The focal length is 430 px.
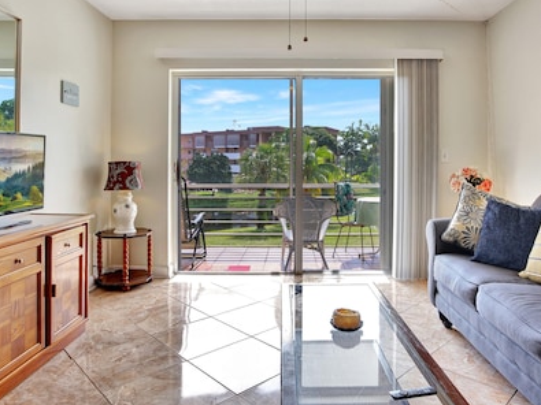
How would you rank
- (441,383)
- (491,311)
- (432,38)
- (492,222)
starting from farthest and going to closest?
(432,38) > (492,222) > (491,311) > (441,383)

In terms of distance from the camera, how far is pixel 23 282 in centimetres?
224

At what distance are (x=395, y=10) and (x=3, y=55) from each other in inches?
119

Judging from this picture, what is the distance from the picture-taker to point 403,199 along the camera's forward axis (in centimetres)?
399

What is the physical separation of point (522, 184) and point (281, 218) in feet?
7.19

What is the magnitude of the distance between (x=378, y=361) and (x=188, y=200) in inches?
120

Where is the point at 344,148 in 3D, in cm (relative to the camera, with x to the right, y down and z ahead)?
(74, -53, 416)

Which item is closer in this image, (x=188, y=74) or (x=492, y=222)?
(x=492, y=222)

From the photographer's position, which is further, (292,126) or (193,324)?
(292,126)

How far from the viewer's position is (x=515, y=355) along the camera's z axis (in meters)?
1.83

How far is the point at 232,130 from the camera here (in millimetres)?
4247

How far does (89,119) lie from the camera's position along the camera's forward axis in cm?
381

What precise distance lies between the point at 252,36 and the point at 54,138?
196 cm

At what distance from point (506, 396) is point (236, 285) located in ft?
7.97

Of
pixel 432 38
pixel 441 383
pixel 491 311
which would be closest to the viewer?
pixel 441 383

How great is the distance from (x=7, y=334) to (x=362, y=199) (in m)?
3.08

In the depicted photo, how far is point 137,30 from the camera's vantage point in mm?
4164

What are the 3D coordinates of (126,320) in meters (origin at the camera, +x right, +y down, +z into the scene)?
(-1.00, 0.83, 3.08)

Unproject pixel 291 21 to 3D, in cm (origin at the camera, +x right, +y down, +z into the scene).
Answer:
(20, -171, 401)

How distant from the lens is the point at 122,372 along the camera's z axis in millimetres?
2307

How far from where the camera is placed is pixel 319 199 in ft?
13.7

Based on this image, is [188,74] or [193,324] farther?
[188,74]

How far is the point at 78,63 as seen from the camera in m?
3.60
